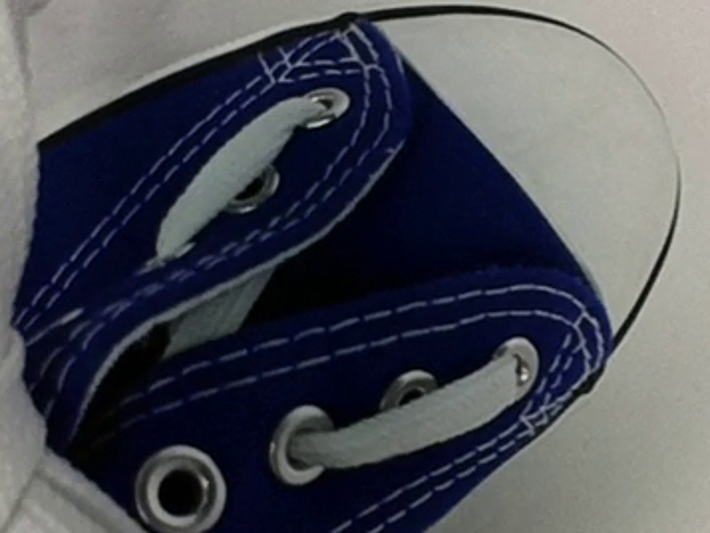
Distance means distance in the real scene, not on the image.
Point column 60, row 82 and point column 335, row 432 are 4 inches apart.
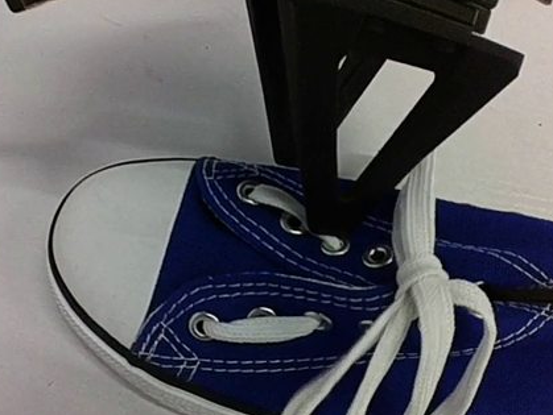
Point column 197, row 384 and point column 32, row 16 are 11 inches apart.
